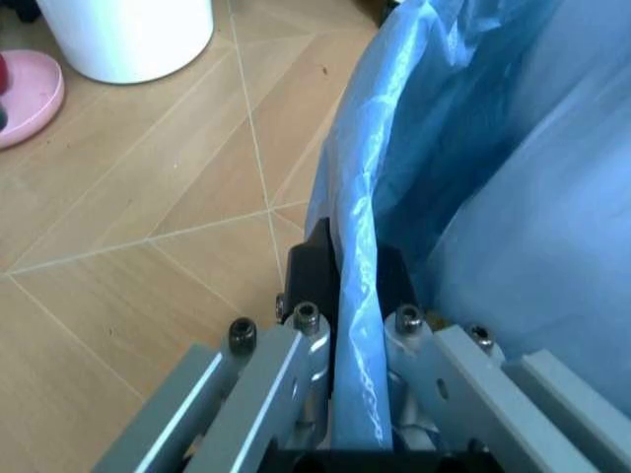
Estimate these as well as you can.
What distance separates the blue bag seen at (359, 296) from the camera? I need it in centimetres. 8.3 centimetres
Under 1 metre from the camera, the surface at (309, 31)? yes
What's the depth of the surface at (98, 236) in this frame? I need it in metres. 0.519 metres
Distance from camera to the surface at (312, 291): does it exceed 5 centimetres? yes
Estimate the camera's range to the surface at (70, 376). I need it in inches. 16.7 inches
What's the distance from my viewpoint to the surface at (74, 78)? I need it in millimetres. 690 millimetres
